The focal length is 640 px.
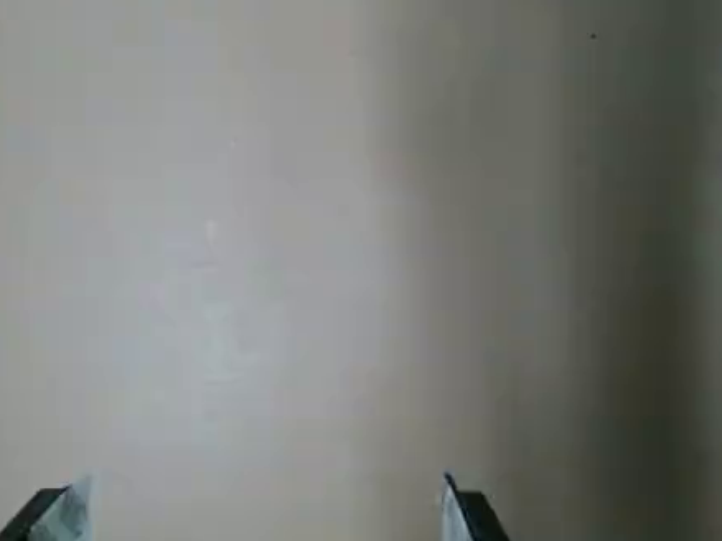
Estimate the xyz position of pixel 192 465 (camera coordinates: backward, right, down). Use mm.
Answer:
(-599, -164, 189)

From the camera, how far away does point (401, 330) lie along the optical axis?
583 mm

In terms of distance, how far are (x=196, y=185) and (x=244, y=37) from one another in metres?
0.130

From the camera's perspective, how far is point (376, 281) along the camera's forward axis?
0.573 metres

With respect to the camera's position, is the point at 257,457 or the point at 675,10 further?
the point at 257,457

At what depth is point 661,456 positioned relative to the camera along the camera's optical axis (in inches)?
24.28

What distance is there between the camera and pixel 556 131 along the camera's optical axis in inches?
21.83

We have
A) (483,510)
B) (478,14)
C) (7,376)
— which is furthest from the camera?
(7,376)

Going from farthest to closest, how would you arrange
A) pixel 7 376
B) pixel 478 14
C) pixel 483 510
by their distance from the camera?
pixel 7 376, pixel 478 14, pixel 483 510

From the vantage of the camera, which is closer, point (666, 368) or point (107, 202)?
point (107, 202)

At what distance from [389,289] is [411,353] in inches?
2.49

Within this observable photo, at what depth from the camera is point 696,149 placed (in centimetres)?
56.3

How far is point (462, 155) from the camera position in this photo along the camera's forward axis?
0.555 meters

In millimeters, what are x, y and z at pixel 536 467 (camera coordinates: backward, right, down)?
(-614, 164, 186)

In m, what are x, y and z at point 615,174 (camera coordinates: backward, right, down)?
(-0.564, 0.213, -0.081)

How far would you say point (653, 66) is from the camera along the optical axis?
54.8 cm

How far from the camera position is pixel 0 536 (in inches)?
4.34

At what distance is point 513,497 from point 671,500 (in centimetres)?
14.9

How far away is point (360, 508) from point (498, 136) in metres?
0.368

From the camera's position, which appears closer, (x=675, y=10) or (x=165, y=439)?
(x=675, y=10)

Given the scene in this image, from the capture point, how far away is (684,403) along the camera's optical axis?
607 millimetres

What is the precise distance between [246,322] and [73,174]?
0.201 m

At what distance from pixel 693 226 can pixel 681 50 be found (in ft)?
0.478
